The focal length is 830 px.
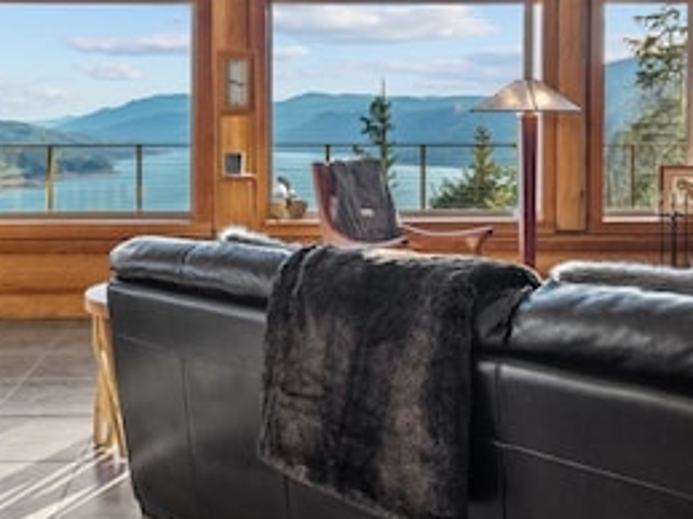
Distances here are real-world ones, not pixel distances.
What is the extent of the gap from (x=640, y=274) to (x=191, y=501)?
1.39m

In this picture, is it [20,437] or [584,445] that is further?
[20,437]

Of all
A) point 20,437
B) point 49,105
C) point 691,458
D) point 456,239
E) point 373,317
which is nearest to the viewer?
point 691,458

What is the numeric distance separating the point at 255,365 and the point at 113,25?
4058 mm

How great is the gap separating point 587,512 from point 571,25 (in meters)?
4.43

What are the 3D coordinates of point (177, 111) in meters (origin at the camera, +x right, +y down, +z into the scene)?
(-1.18, -1.04, 5.62)

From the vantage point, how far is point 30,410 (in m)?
3.60

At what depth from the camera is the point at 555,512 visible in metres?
1.65

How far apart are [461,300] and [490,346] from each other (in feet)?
0.33

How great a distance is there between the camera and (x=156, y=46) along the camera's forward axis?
551cm

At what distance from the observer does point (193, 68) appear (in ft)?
17.4

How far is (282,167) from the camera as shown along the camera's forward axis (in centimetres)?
577

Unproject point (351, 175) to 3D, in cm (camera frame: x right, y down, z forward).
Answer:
(2, -53, 511)

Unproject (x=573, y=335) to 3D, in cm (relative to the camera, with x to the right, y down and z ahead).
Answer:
(41, 13, 159)

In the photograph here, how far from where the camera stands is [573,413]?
5.20 ft

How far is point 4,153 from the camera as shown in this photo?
581 centimetres

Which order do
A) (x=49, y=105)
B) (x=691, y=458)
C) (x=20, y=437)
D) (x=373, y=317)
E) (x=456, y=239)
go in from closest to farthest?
1. (x=691, y=458)
2. (x=373, y=317)
3. (x=20, y=437)
4. (x=456, y=239)
5. (x=49, y=105)

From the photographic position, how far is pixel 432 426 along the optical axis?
1713 mm

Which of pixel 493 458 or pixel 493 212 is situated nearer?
pixel 493 458

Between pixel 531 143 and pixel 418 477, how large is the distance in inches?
129

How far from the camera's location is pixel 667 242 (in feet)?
18.7

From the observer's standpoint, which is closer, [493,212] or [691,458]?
[691,458]

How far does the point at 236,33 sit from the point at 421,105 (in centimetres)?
171
